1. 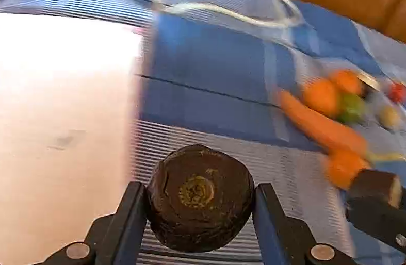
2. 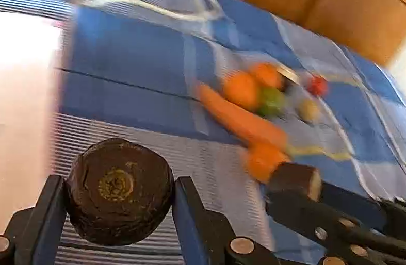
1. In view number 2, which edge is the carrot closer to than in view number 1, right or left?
left
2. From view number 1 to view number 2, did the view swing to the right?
yes
